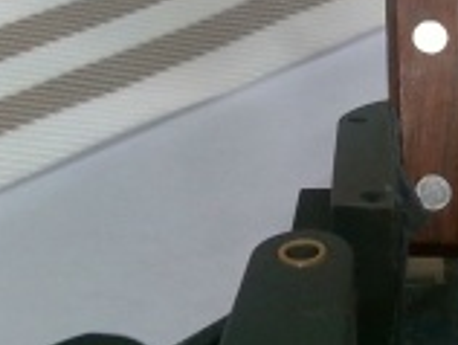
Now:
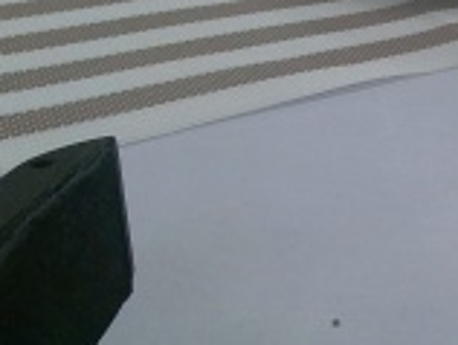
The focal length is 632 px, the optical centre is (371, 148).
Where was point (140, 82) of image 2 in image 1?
out of view
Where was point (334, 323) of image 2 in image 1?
out of view
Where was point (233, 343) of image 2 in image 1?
out of view
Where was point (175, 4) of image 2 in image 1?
out of view
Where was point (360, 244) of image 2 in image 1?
out of view
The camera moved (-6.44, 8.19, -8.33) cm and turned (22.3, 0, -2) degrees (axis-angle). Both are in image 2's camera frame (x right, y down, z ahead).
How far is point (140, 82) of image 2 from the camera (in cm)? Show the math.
In image 1: out of view, so can't triangulate
Depth: about 22.2 cm
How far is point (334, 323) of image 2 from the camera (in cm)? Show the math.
In image 1: out of view, so can't triangulate
Depth: about 16.5 cm
